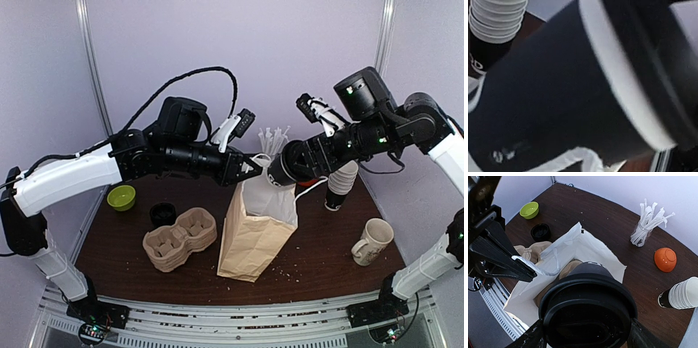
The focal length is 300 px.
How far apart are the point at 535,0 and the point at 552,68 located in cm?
66.2

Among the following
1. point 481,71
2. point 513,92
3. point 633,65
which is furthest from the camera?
point 481,71

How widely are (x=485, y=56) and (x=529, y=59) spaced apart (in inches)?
15.55

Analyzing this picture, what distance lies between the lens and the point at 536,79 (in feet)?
0.38

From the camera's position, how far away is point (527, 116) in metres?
0.12

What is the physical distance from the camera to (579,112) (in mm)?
105

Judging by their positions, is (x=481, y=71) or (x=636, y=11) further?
(x=481, y=71)

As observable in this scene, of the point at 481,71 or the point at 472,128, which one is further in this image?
the point at 481,71

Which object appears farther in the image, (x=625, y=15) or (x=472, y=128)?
(x=472, y=128)

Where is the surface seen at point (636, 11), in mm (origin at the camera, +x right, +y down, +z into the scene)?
(18, -25, 99)

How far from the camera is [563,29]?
0.11 metres

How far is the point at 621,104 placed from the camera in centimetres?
9.7

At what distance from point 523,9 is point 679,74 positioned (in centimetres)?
38.6

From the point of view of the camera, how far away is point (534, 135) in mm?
118

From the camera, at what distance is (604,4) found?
0.10m

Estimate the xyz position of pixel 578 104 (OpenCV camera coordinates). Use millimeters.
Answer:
(-2, 7, 105)

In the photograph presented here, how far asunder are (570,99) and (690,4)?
0.58 m

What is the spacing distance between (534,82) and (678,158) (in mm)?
506

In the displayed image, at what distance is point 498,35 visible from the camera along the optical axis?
448 mm

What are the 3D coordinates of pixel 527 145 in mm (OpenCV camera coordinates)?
(-23, 25, 122)

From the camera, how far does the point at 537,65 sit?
11.5cm

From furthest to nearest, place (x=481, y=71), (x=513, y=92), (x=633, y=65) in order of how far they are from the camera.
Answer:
(x=481, y=71), (x=513, y=92), (x=633, y=65)

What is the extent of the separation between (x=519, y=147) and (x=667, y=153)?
485 millimetres
